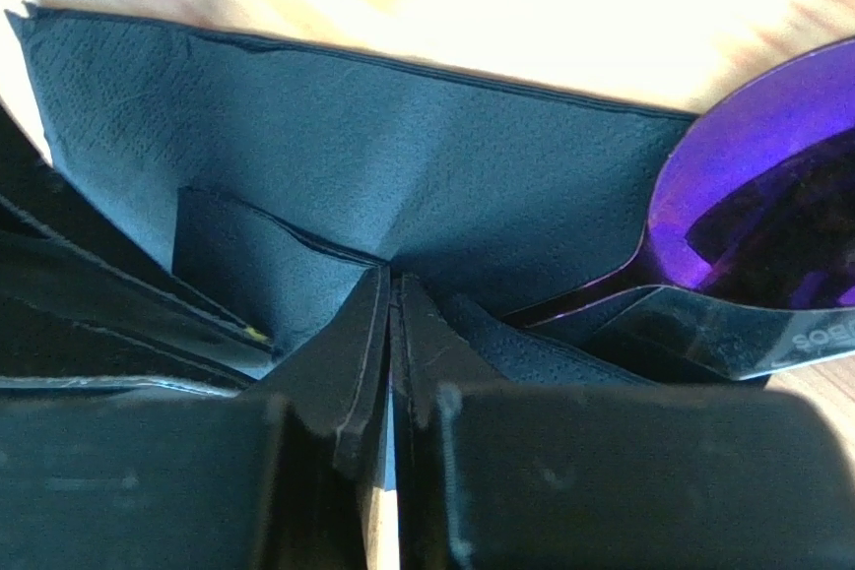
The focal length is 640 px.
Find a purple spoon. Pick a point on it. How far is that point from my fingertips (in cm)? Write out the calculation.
Where the fingertips would meet: pixel (387, 286), depth ≈ 14.9 cm
Purple spoon: pixel (838, 202), depth ≈ 9.5 cm
Ahead = object depth − fingertip depth = 9.5 − 14.9 = -5.4 cm
Right of the fingertips ≈ 6.9 cm
Down from the fingertips ≈ -1.9 cm
Distance = √(ahead² + right² + down²) = √((-5.4)² + 6.9² + (-1.9)²) = 9.0 cm
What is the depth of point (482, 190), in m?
0.129
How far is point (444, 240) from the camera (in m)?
0.139
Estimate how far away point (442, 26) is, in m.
0.120
